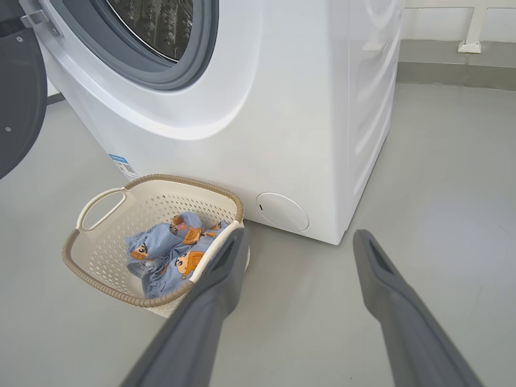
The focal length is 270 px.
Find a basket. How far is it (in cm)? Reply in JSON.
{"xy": [160, 195], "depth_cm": 57.6}
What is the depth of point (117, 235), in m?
0.539
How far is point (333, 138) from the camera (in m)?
0.333
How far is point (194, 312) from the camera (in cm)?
7.1
